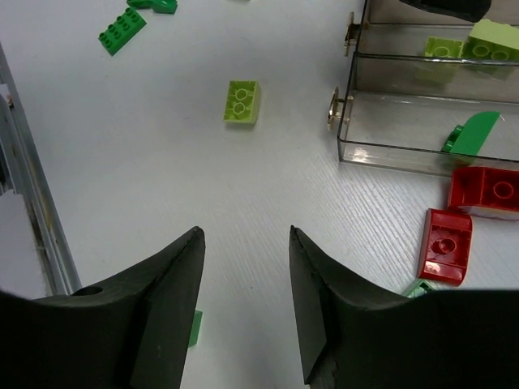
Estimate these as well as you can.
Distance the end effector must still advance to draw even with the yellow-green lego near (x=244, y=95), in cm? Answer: 22.4 centimetres in the pointing direction.
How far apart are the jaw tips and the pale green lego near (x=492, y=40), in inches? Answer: Approximately 11.2 inches.
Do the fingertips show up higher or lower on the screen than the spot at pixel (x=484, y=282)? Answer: In the photo, the fingertips appear higher than the spot at pixel (x=484, y=282).
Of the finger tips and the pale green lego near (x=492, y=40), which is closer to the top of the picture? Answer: The pale green lego near (x=492, y=40) is nearer the top of the picture than the finger tips.
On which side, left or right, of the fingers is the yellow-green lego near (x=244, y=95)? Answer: left
